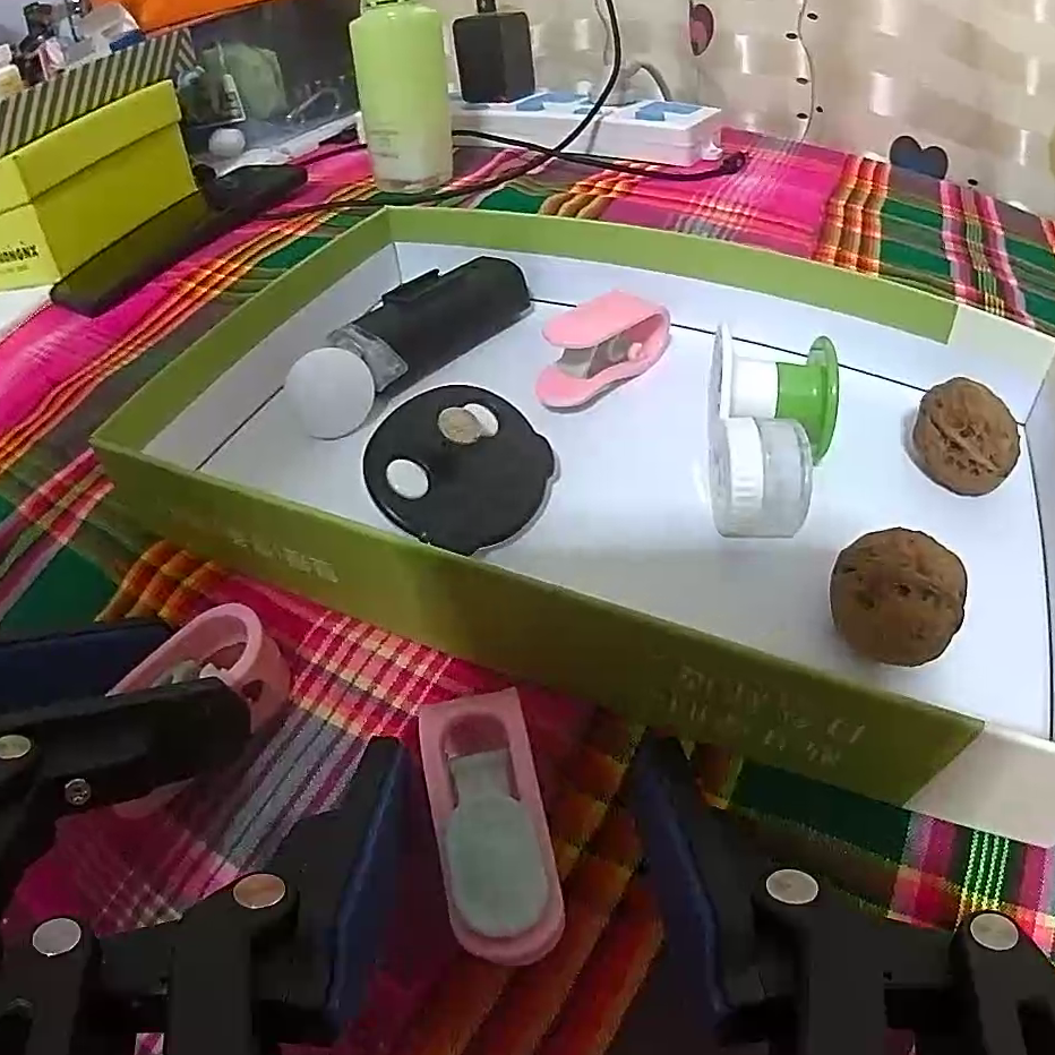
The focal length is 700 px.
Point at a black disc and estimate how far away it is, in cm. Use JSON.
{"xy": [487, 489], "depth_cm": 16.0}
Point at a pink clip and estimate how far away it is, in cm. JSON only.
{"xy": [612, 335], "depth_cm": 18.2}
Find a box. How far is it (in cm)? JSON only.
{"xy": [1003, 754], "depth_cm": 9.0}
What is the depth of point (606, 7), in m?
0.421
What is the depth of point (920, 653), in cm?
12.2
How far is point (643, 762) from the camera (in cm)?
11.3
